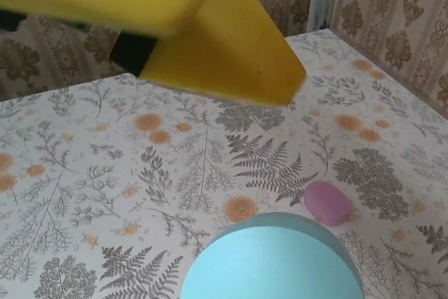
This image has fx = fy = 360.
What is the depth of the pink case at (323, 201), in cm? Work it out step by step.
Real size ≈ 6.0 cm
Edges: (307, 187), (345, 219)
Size in pixels = √((345 − 307)² + (219 − 187)²) = 50 px
Distance from the camera = focal length × real size ÷ size in pixels = 360 × 6.0 ÷ 50 = 43.2 cm
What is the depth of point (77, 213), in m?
0.42
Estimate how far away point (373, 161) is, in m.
0.50
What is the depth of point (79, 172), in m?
0.46
